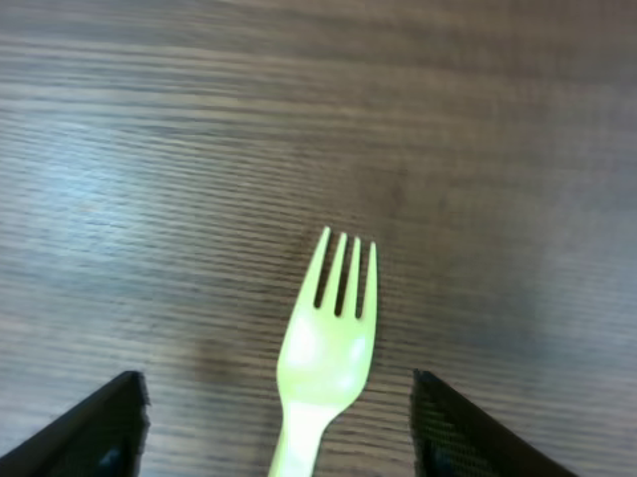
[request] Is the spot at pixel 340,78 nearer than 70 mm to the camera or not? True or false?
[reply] False
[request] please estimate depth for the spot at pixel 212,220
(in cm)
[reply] ~13.0 cm
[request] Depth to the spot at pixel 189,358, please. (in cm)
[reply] ~12.8 cm
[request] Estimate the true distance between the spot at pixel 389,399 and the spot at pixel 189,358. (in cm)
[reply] ~6.3 cm
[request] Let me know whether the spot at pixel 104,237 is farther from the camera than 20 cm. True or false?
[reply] False
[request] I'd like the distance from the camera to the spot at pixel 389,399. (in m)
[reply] ~0.136 m
